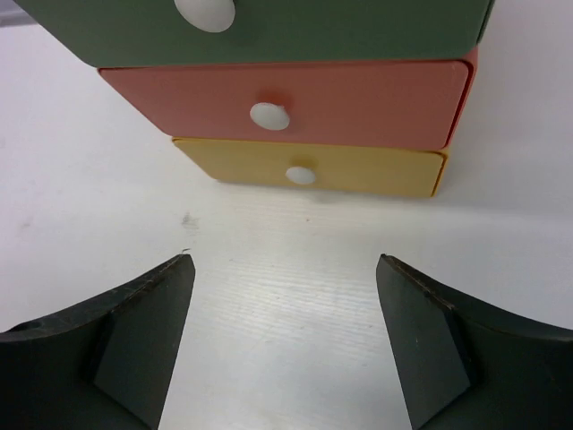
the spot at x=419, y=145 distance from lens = 18.9cm
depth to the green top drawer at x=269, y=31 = 13.5cm
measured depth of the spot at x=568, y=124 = 25.7cm
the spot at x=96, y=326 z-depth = 7.6cm
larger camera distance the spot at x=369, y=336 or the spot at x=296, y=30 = the spot at x=369, y=336
